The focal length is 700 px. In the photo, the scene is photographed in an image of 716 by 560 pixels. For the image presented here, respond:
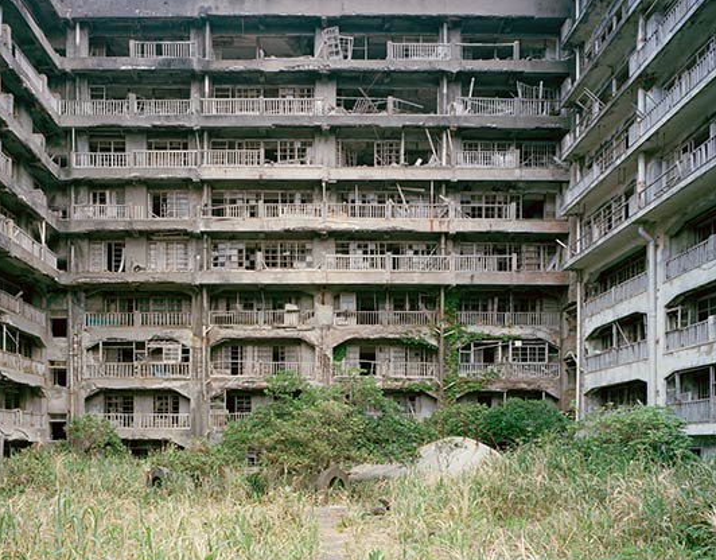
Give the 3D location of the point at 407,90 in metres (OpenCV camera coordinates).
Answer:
(2.31, -8.99, 33.85)

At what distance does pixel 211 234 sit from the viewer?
31027 mm

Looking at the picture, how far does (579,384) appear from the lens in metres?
29.3

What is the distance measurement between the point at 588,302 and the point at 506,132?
8.67 metres

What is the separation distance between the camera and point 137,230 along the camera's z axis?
99.8 feet

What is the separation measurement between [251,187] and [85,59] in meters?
9.12

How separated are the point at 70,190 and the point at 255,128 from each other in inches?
347

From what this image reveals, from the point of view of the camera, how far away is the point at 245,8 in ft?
104

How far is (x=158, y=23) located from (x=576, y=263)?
844 inches

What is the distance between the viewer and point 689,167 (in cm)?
2126

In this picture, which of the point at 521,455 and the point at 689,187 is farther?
the point at 689,187

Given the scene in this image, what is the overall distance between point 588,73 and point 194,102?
16.7 m

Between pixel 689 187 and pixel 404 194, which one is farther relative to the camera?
pixel 404 194

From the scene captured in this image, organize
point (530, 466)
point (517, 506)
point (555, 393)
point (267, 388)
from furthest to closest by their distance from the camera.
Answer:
point (555, 393), point (267, 388), point (530, 466), point (517, 506)

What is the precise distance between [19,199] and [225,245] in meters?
8.98

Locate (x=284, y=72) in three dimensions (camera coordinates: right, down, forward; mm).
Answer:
(-3355, -9432, 32075)

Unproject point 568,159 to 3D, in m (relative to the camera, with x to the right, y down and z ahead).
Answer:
(9.18, -5.25, 31.22)

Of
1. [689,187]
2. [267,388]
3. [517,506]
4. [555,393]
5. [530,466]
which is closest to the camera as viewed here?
[517,506]

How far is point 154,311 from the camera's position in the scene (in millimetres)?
31785

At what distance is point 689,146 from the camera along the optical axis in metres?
23.3

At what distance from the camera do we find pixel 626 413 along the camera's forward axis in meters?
18.9

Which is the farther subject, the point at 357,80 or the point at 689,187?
the point at 357,80

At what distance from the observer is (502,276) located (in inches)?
1232
